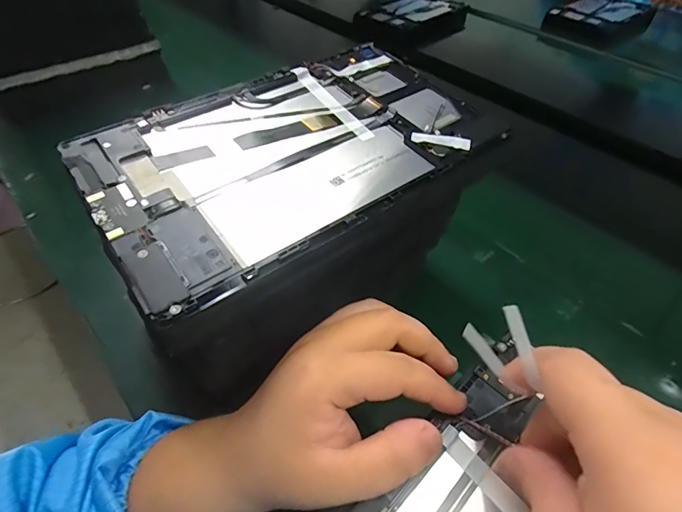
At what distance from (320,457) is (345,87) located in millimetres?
236

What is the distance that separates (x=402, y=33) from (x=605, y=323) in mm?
757

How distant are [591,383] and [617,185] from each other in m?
0.80

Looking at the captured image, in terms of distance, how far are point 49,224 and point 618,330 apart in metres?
0.76

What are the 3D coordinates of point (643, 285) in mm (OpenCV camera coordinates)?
(312, 31, 429)

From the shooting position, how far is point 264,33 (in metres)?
1.20

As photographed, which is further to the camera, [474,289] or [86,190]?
[474,289]

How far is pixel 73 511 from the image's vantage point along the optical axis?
0.22 m

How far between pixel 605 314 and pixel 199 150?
0.40 m

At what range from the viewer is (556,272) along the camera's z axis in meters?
0.44

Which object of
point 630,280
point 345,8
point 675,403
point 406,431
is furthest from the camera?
point 345,8

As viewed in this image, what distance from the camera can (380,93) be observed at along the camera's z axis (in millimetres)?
294

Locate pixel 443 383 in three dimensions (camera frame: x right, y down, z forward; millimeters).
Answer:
(48, 60, 194)

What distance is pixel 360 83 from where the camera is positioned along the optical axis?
0.30 meters

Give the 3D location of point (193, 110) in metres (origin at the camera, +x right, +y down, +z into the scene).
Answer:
(-0.096, -0.094, 0.269)

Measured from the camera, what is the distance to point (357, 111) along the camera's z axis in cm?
27.6

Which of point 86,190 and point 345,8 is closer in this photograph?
point 86,190

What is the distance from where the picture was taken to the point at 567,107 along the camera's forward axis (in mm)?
1380

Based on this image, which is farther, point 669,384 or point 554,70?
point 554,70

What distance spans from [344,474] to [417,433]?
34 mm

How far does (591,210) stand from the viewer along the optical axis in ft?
2.64

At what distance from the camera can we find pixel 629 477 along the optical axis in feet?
0.37

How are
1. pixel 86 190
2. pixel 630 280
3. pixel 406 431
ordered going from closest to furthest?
1. pixel 406 431
2. pixel 86 190
3. pixel 630 280
